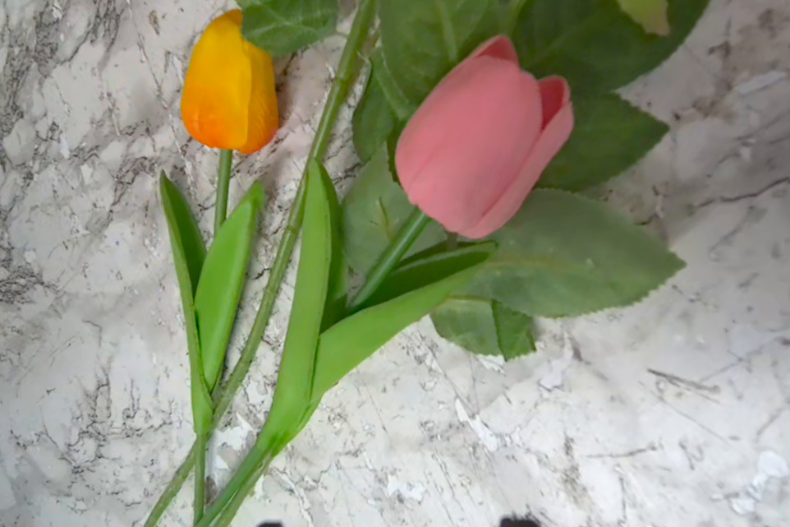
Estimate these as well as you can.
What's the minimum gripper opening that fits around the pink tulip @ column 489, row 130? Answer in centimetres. approximately 3.3 cm
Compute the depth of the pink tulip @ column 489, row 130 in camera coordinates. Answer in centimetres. approximately 13.0 cm
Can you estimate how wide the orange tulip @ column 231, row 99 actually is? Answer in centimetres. approximately 3.1 cm
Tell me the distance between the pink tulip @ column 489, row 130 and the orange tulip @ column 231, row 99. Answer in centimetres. approximately 10.2 cm
